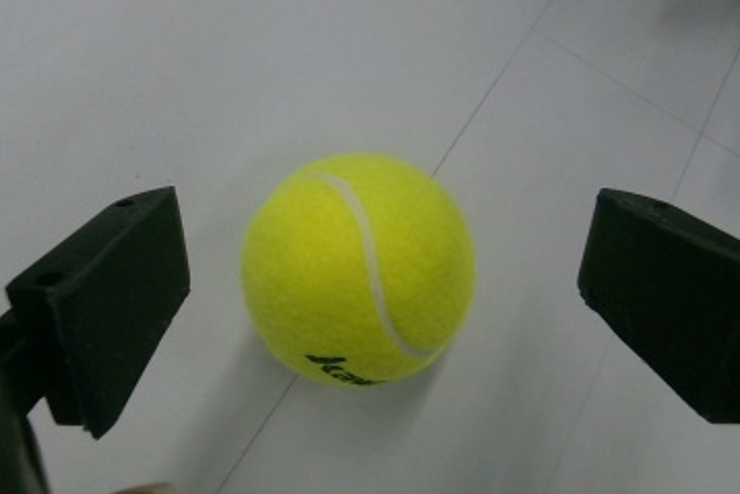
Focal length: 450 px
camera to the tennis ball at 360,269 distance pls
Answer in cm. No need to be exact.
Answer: The tennis ball at 360,269 sits about 10 cm away.
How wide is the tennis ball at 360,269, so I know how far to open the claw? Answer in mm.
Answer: That'd be about 60 mm.
